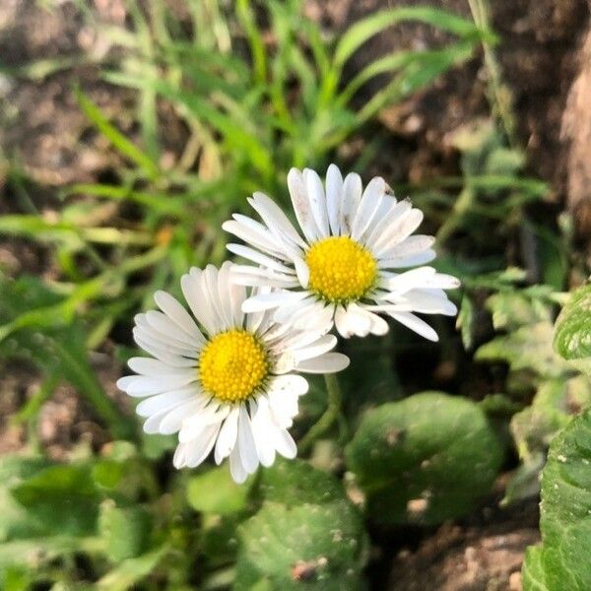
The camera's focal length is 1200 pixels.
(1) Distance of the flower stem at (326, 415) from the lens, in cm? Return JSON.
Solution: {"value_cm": 12.7}
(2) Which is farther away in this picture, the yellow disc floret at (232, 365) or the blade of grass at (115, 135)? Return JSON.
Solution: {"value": "blade of grass"}
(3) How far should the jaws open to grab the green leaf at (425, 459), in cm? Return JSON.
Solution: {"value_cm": 1.6}
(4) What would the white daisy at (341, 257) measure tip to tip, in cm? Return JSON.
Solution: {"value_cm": 2.3}
